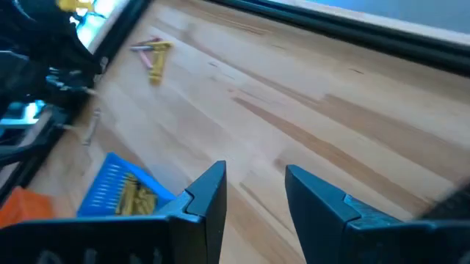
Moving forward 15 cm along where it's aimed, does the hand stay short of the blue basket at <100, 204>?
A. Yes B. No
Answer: A
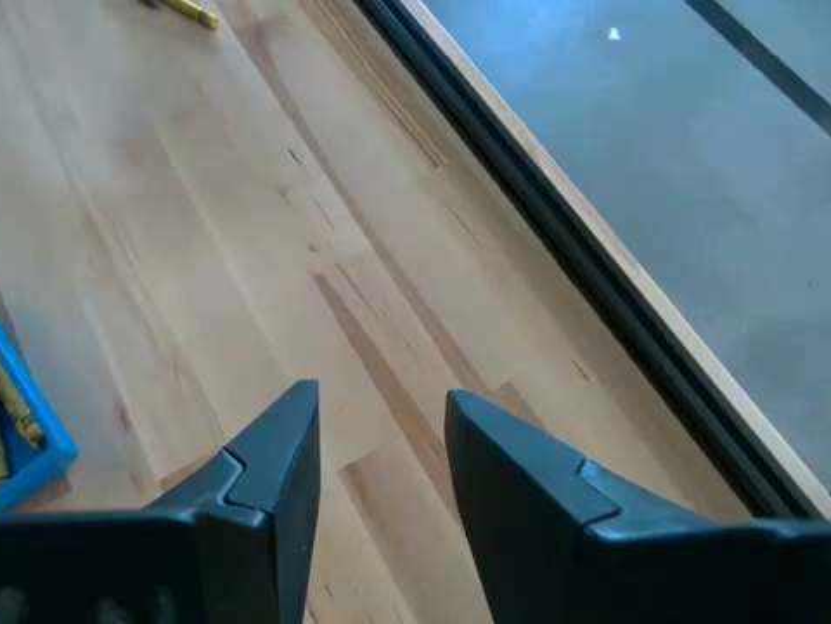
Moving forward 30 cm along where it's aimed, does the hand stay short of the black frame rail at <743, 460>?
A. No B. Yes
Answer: A
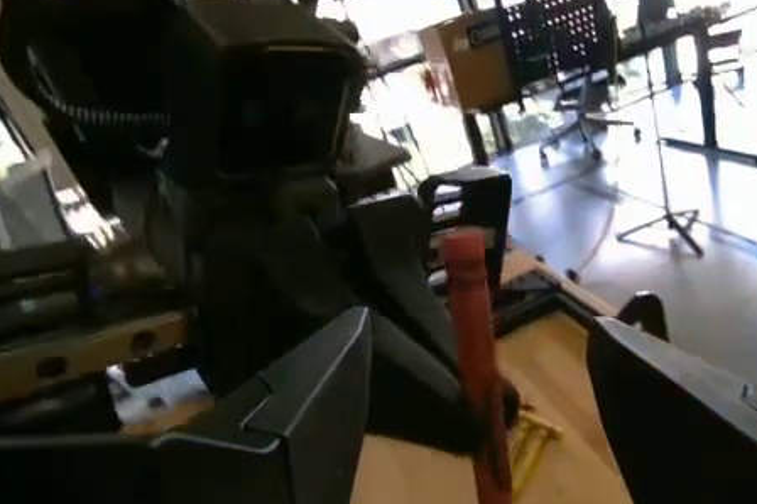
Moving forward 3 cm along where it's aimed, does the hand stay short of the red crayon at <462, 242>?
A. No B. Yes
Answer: A
